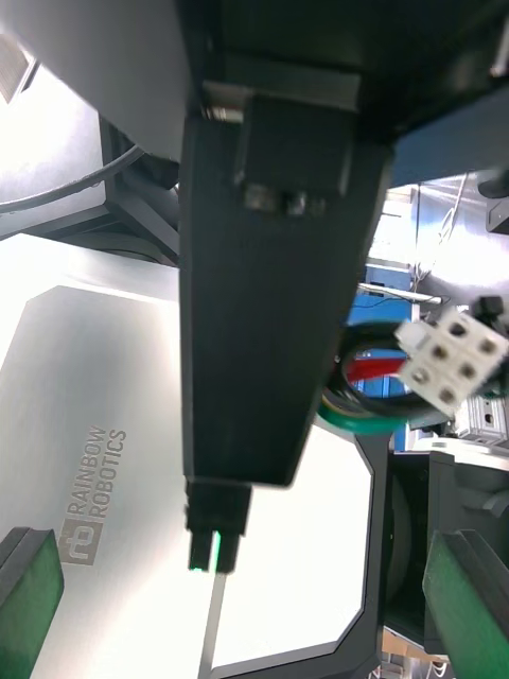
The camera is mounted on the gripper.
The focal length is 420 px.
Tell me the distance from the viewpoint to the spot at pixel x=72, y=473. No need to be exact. It's 179 millimetres away.
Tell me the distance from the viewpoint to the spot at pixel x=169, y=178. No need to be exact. It's 334 millimetres away.
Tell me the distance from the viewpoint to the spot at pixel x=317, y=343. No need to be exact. It's 65 millimetres away.
